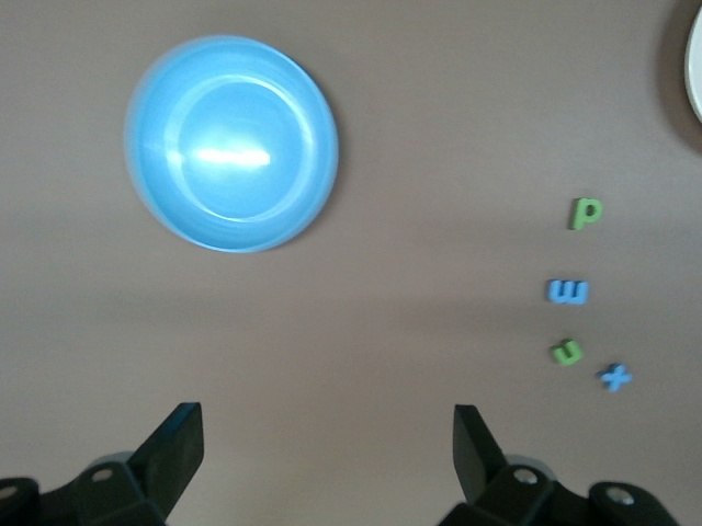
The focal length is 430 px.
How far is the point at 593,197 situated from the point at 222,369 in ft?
1.420

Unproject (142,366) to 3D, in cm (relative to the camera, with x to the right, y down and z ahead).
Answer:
(-23.8, 11.1, 47.2)

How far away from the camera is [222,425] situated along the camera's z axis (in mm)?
483

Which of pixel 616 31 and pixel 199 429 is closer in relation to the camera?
pixel 199 429

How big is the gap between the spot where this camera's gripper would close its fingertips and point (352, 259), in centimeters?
28.9

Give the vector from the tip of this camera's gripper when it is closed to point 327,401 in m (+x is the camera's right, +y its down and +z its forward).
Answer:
(-0.020, 0.087, 0.310)

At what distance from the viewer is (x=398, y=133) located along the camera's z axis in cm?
42.1

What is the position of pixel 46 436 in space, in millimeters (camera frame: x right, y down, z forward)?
(-359, 197, 491)

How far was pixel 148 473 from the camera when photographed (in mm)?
114

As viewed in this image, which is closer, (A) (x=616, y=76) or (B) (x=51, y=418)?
(A) (x=616, y=76)

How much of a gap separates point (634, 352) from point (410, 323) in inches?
9.63

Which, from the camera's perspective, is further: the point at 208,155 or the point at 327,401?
the point at 327,401

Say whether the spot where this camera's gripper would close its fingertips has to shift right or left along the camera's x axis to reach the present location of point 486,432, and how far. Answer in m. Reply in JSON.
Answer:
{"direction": "right", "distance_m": 0.051}

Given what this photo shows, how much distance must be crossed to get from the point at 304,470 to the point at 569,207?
41.0 centimetres

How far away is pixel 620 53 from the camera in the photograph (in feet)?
1.319

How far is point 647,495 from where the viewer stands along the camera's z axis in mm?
98

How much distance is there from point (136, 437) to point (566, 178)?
21.68 inches

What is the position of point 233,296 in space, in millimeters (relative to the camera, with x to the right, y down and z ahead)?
(-130, 31, 455)

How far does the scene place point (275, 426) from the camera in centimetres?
48.1

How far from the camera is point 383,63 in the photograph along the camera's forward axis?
0.409 m

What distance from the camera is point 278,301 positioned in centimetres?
45.5

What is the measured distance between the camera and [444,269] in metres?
0.444

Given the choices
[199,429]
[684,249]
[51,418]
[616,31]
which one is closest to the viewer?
[199,429]

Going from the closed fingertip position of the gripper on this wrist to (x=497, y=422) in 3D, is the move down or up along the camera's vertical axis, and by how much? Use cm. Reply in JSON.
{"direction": "down", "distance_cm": 11.1}

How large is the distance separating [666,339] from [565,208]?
18.3 centimetres

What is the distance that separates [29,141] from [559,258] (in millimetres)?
559

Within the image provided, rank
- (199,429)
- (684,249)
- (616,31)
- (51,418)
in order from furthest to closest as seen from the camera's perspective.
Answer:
(51,418) → (684,249) → (616,31) → (199,429)
